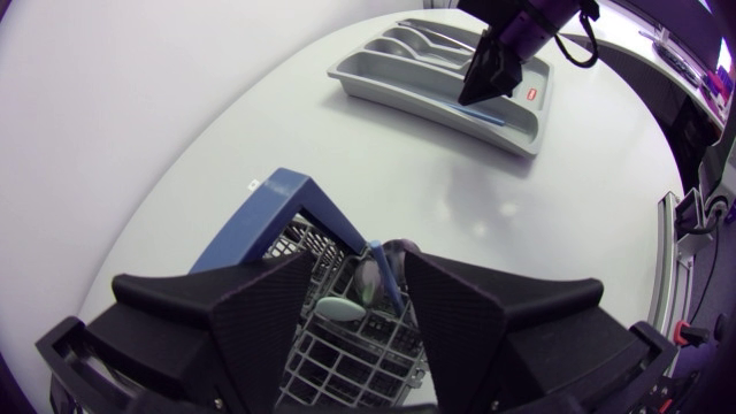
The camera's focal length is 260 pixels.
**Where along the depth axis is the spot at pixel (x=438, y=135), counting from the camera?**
It's roughly 39.8 centimeters from the lens.

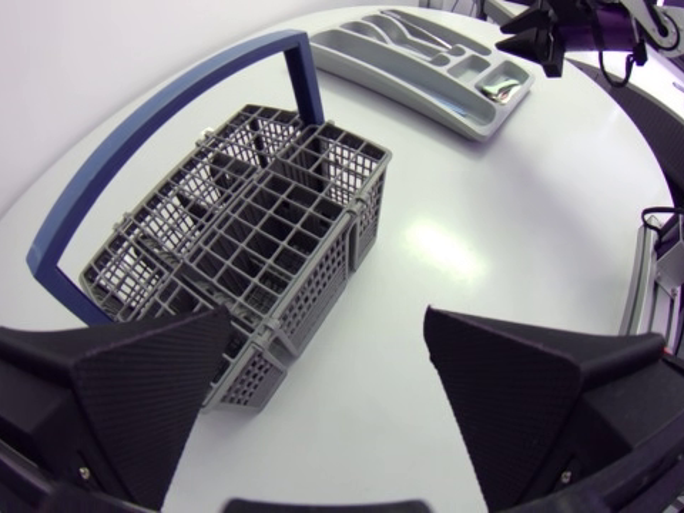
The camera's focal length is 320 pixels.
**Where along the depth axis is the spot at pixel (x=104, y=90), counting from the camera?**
It's roughly 44.6 centimeters from the lens.

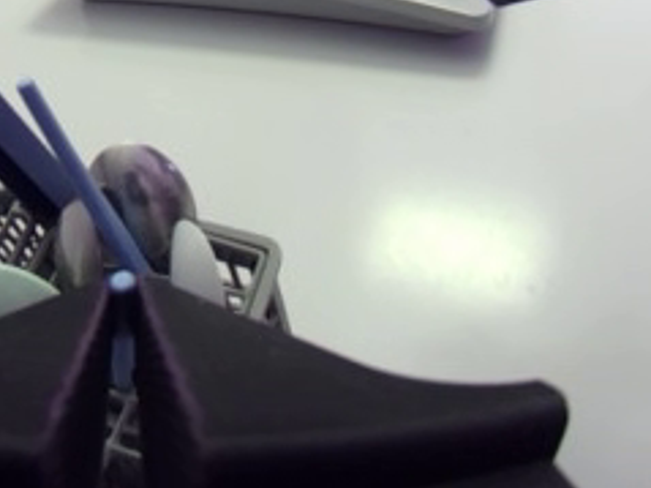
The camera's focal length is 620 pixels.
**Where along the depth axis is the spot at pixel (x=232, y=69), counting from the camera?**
It's roughly 38.3 centimeters from the lens.

